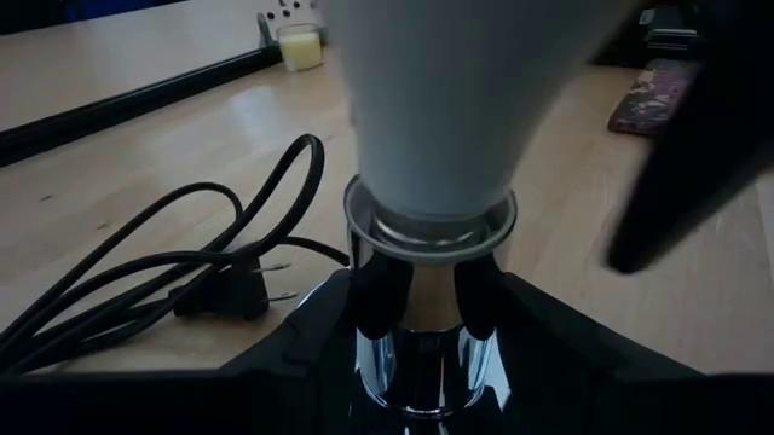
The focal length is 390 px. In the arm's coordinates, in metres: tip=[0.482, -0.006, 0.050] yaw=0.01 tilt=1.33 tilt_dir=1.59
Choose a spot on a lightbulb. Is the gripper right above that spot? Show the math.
Lightbulb: pixel (429, 109)
Going straight down, the gripper lands at: (420, 395)
Gap right in the picture ~ -0.002 m
Gap up in the picture ~ -0.017 m, after correcting for the viewing angle (in raw pixels, the point is above the landing spot)
Picture right, in the arm's axes = (cos(yaw), sin(yaw)) = (cos(0.01), sin(0.01)) = (1.000, 0.010)
Picture up, in the arm's axes = (-sin(yaw), cos(yaw)) = (-0.010, 1.000)
Move = gap right * picture right + gap up * picture up = -0.002 * (1.000, 0.010) + (-0.017) * (-0.010, 1.000) = (-0.002, -0.017) m
Goal = tip + move = (0.482, -0.006) + (-0.002, -0.017) = (0.480, -0.023) m
Length of the move = sqrt((-0.002)**2 + (-0.017)**2) = 0.017 m
Lined up (within 0.02 m)? 0.017 < 0.02, so yes
